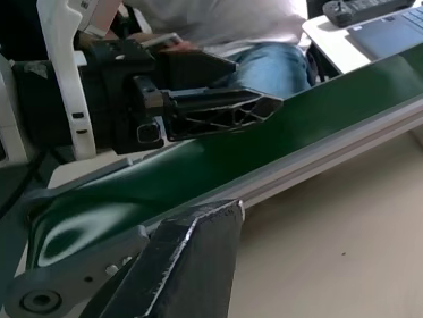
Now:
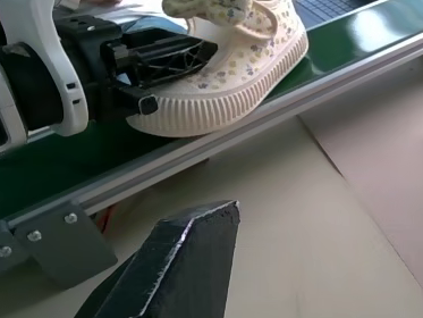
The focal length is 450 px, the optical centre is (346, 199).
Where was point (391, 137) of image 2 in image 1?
out of view
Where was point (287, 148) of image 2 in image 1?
[398, 162]
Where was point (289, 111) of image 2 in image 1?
[404, 125]
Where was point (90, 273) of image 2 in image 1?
hidden
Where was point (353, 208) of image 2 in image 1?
out of view
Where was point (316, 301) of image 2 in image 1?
out of view
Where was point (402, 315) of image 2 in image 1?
out of view
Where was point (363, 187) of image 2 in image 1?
out of view
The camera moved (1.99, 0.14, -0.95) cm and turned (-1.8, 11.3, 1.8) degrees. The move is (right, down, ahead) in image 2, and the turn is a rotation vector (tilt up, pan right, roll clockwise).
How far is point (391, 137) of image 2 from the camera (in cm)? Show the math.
Same point in image 1: out of view, so can't triangulate
Depth by eye ≈ 40.9 cm
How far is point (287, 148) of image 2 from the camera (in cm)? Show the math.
Same point in image 1: (398, 162)
Lens distortion: small
Corrected for the turn = (398, 162) rotated by (1.8, -11.3, -1.8) degrees = (308, 148)
Parallax in x = 308 − 287 = 21 px
Pixels from centre = 308 − 346 = -38 px
Depth = (focal length × move right − pixels from centre × move ahead) / parallax = (450 × 1.99 − (-38) × (-0.95)) / 21 = (895.5 − 36.1) / 21 = 859.4 / 21 = 40.9 cm
